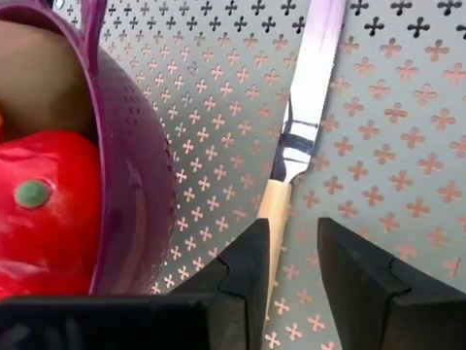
> A vertical line starts at the photo's centre and slides sideways. To cross the glossy red fruit seen at (38, 224) before reaching a side edge, which way should it slide, left or right?
Left.
> If the box drawn around the knife seen at (289, 146) is expanded until it covers the glossy red fruit seen at (38, 224) too, which vertical edge of the box stays where it was, the left or right one?
Right.
> With one ping from a sonar on the camera, would it pick up the echo off the knife seen at (289, 146) after the one off the glossy red fruit seen at (38, 224)?
Yes.
> If the gripper traveled in a straight line from the camera to each object, which trip would be longer, the knife seen at (289, 146) or the glossy red fruit seen at (38, 224)?
The knife.
